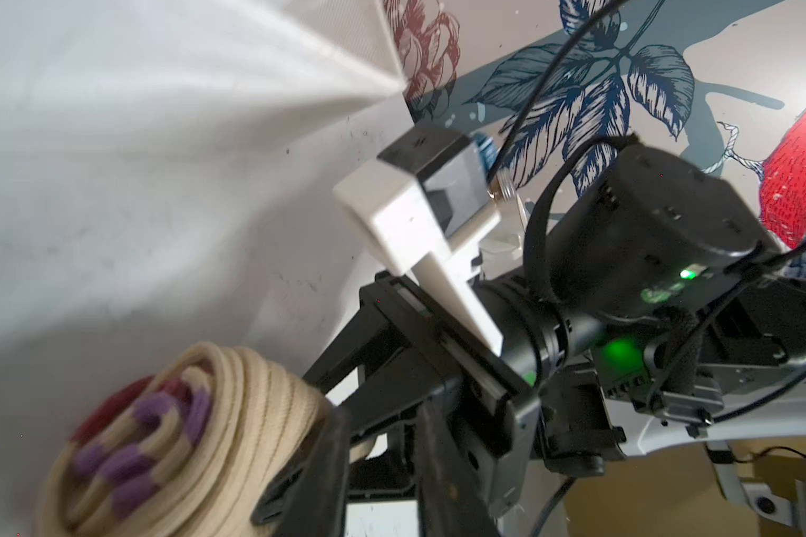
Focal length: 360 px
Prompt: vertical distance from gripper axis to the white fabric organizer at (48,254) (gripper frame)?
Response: 2.9 cm up

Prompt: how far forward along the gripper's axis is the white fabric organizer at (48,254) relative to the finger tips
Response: 3.3 cm

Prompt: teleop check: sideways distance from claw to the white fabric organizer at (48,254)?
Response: 10.2 cm left

